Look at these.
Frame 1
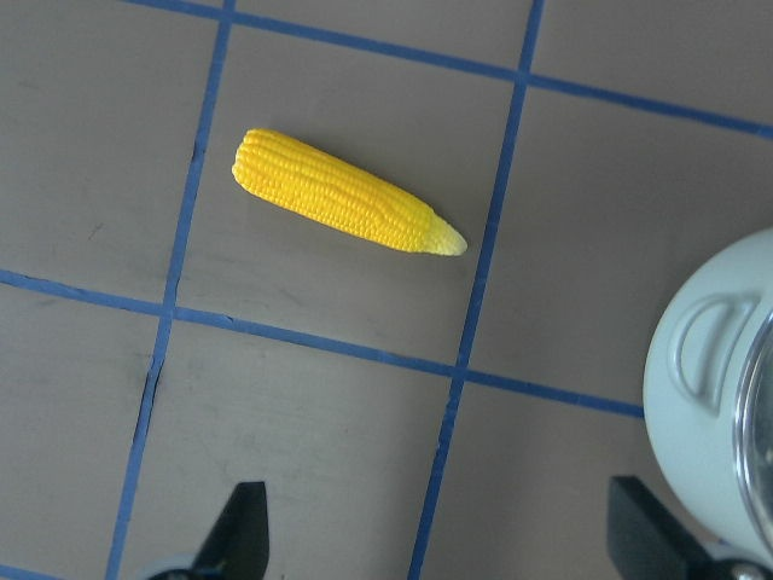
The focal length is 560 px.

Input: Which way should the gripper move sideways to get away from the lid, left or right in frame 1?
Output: left
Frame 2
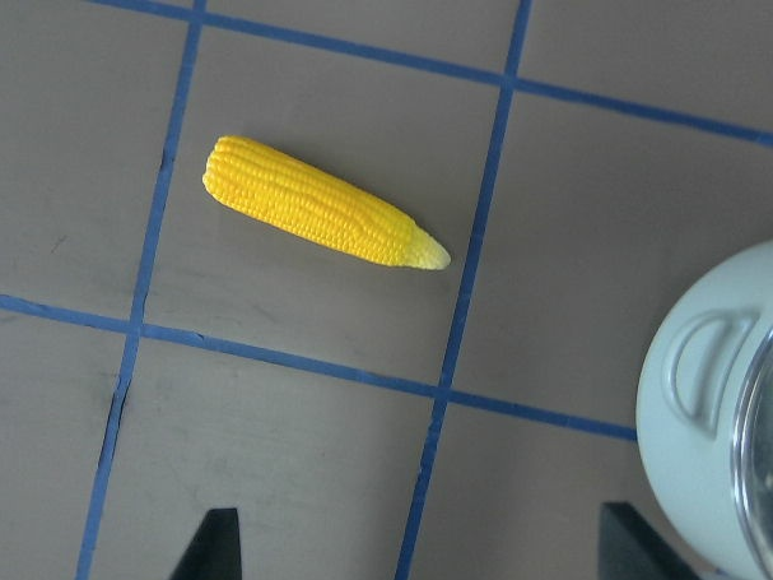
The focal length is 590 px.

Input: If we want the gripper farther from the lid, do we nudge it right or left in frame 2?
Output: left
